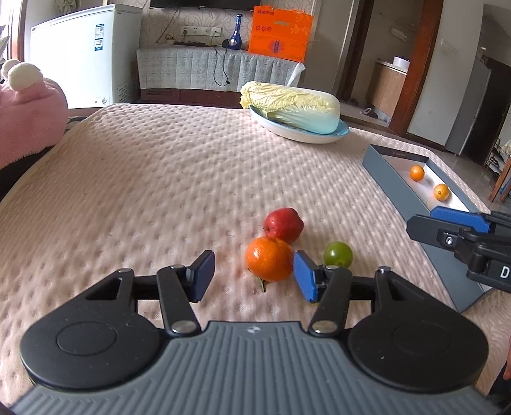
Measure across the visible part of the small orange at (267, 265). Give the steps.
Real size ≈ 3.3 cm
Endpoints: (264, 280), (274, 238)
Size in pixels = √((274 - 264)² + (280 - 238)²) = 43 px
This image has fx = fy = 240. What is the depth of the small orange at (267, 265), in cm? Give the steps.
Depth = focal length × real size / size in pixels = 240 × 3.3 / 43 = 18.4 cm
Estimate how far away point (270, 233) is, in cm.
21.0
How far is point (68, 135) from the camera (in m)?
0.30
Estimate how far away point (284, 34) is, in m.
1.34
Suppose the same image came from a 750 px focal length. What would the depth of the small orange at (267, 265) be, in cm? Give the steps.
Depth = focal length × real size / size in pixels = 750 × 3.3 / 43 = 57.6 cm
